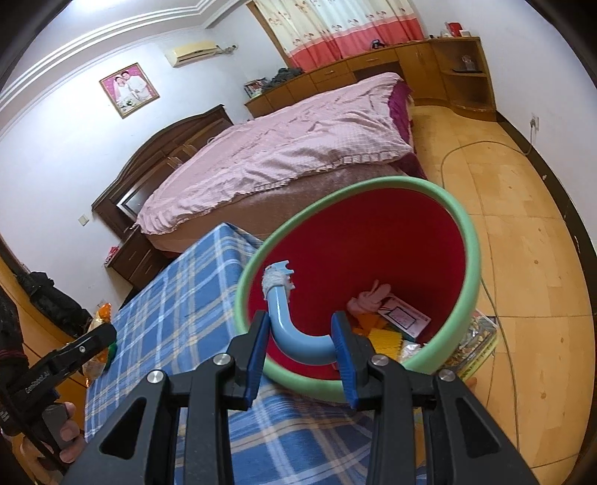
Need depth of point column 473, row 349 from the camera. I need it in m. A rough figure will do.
It's roughly 0.28 m from the lens.

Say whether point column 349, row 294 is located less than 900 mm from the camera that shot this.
Yes.

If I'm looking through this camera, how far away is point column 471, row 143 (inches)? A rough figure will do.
Point column 471, row 143 sits about 44 in away.

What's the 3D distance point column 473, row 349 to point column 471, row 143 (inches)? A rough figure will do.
It's about 63 in.

